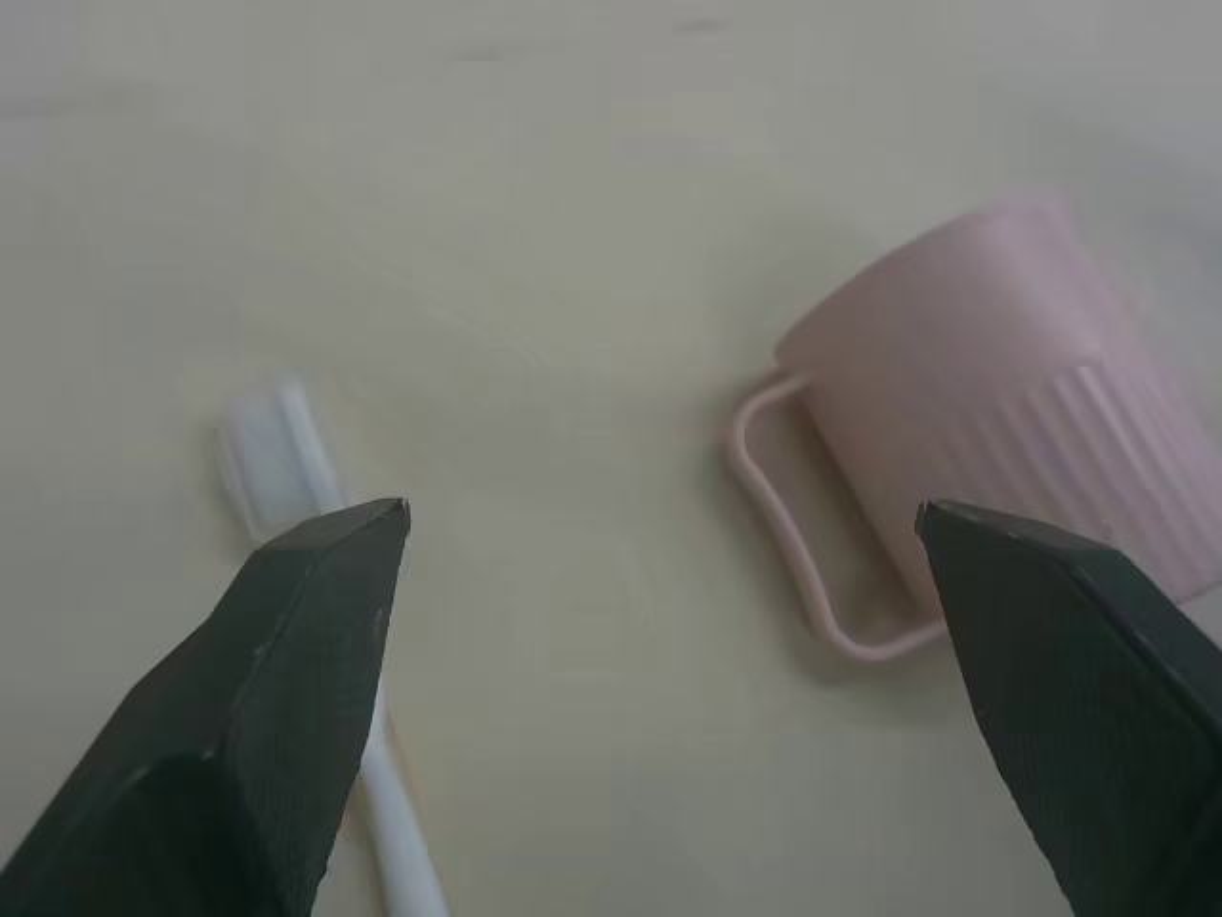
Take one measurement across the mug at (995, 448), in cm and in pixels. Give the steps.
Physical span ≈ 9.0 cm
Endpoints: (787, 555), (1157, 365)
Span in pixels = sqrt((1157 - 787)^2 + (555 - 365)^2) = 416 px
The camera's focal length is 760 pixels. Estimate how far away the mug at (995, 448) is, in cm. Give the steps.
Depth = focal length * physical span / span in pixels = 760 * 9.0 / 416 = 16.4 cm
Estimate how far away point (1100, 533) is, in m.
0.155
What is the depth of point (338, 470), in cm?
15.7
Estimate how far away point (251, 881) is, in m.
0.059
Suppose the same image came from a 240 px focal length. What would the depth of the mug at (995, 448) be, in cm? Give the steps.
Depth = focal length * physical span / span in pixels = 240 * 9.0 / 416 = 5.2 cm
